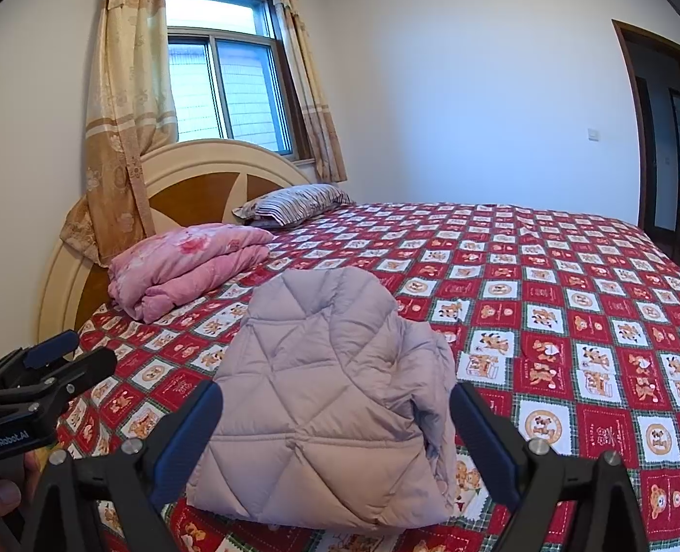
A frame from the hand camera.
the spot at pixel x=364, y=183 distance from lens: 2.435 m
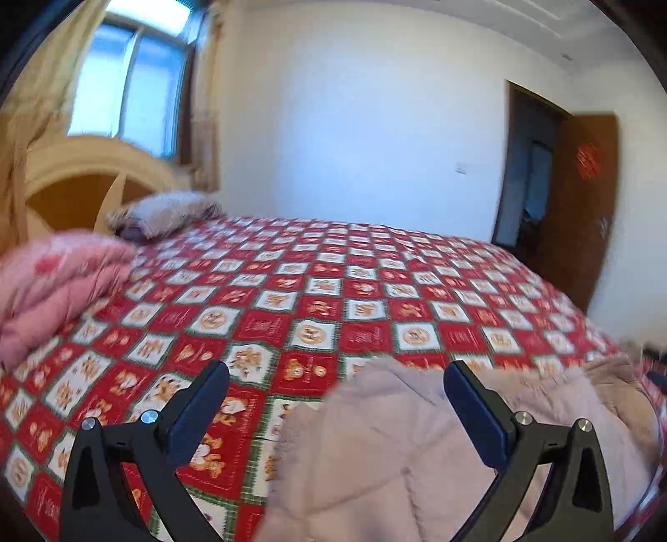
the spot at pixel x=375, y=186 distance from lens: 2.000 m
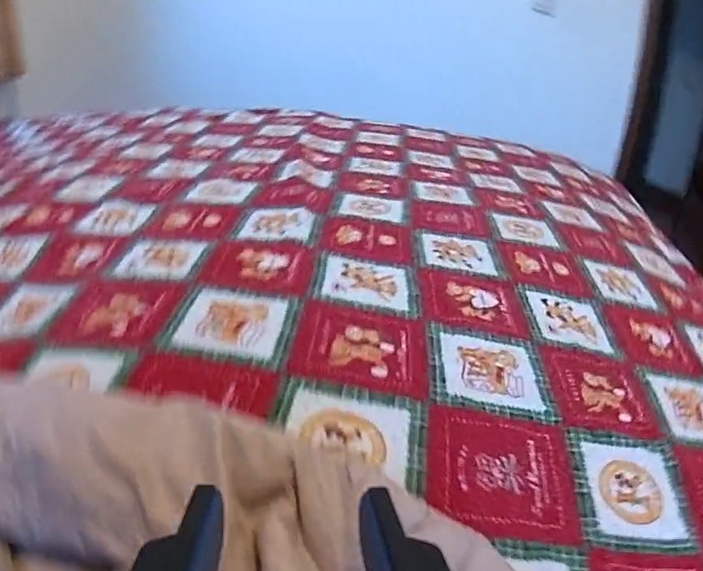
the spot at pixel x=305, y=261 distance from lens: 0.461 m
